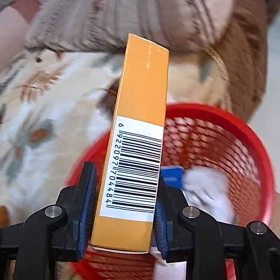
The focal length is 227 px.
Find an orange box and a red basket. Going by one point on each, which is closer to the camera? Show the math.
Orange box: at (139, 135), depth ≈ 9.8 cm
Red basket: at (251, 135), depth ≈ 18.0 cm
Compare the depths: 9.8 < 18.0
Closer: orange box
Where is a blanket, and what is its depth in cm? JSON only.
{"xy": [34, 128], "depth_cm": 37.9}
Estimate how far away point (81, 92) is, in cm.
38.1
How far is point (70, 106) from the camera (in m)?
0.367
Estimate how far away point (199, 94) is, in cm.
31.5
